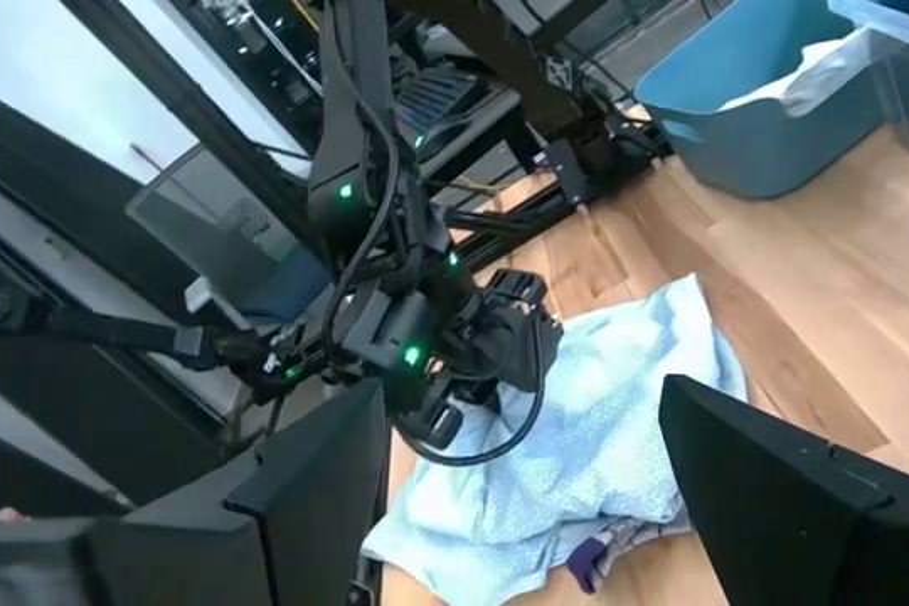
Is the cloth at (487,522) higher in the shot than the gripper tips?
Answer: no
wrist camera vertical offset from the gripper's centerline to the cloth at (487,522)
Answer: down 9.6 inches
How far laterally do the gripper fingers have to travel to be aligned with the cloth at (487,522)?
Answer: left 0.2 inches
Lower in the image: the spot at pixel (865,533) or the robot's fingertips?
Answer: the spot at pixel (865,533)
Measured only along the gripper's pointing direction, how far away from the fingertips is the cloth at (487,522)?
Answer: around 9.0 inches
